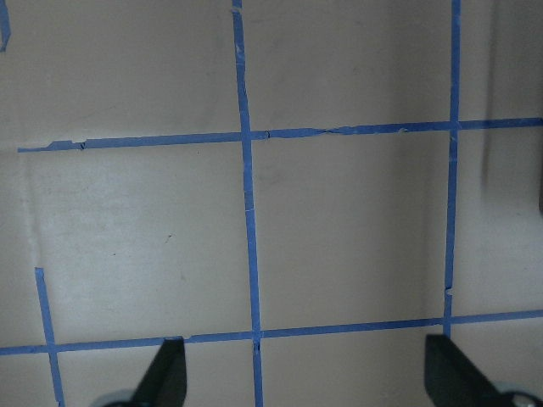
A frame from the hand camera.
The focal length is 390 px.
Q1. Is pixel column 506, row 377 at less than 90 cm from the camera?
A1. Yes

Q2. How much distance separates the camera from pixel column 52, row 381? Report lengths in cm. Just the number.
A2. 47.6

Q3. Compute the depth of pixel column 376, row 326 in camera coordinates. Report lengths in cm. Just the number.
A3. 48.7

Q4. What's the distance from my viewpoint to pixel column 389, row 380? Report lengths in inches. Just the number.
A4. 19.7

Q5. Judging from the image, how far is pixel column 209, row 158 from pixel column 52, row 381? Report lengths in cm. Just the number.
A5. 33.5

